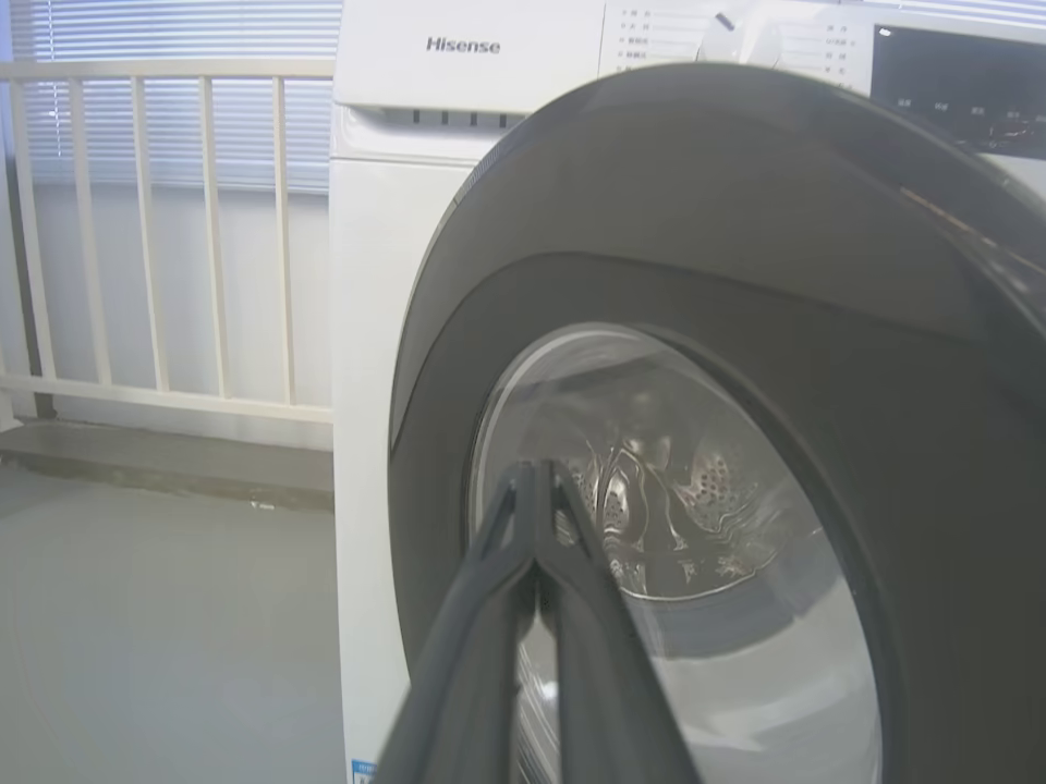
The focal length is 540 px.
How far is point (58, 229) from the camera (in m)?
1.16
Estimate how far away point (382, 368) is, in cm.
43.6
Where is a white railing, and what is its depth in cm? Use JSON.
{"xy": [11, 74], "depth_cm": 103.7}
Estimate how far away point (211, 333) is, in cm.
120.3
